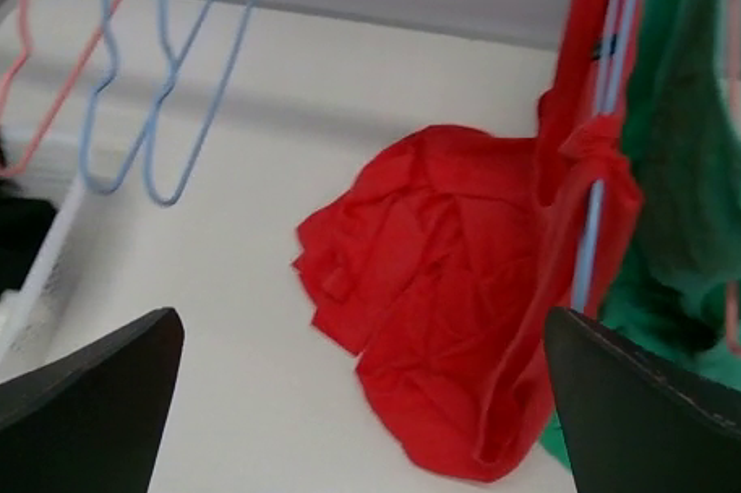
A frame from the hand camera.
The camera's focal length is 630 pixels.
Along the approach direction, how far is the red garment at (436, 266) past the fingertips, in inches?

That'd be 11.2in.

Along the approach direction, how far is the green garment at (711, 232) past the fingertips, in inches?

That'd be 4.9in.

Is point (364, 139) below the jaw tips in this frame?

No.

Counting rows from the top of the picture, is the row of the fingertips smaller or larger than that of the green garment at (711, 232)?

The row number is larger for the fingertips.

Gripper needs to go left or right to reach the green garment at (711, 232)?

I'm going with right.

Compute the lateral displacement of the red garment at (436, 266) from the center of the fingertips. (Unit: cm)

From here, 6.8cm to the right.

